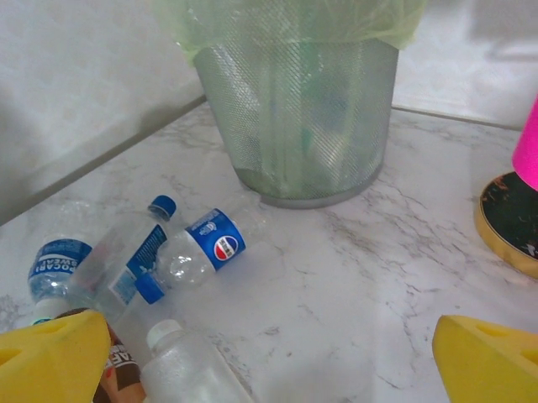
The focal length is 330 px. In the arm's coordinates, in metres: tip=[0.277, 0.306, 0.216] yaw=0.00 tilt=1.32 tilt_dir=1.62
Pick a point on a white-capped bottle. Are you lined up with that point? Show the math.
White-capped bottle: at (181, 361)
Going straight down, the gripper lands: below the image
Gap right in the image ≈ -0.099 m
Gap up in the image ≈ 0.071 m
Image right, in the arm's axes = (cos(yaw), sin(yaw)) = (cos(0.00), sin(0.00)) = (1.000, 0.000)
Image up, in the arm's axes = (-sin(yaw), cos(yaw)) = (0.000, 1.000)
Move = gap right * image right + gap up * image up = -0.099 * (1.000, 0.000) + 0.071 * (0.000, 1.000) = (-0.099, 0.071) m
Target = tip + move = (0.277, 0.306) + (-0.099, 0.071) = (0.178, 0.377) m
Length of the move = sqrt((-0.099)^2 + 0.071^2) = 0.122 m
Lined up (within 0.02 m)? 0.122 >= 0.02, so no
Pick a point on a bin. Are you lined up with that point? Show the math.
Bin: at (294, 117)
Going straight down, the gripper lands: below the image
Gap right in the image ≈ 0.013 m
Gap up in the image ≈ 0.257 m
Image right, in the arm's axes = (cos(yaw), sin(yaw)) = (cos(0.00), sin(0.00)) = (1.000, 0.000)
Image up, in the arm's axes = (-sin(yaw), cos(yaw)) = (0.000, 1.000)
Move = gap right * image right + gap up * image up = 0.013 * (1.000, 0.000) + 0.257 * (0.000, 1.000) = (0.013, 0.257) m
Target = tip + move = (0.277, 0.306) + (0.013, 0.257) = (0.290, 0.563) m
Length of the move = sqrt(0.013^2 + 0.257^2) = 0.257 m
Lined up (within 0.02 m)? 0.257 >= 0.02, so no
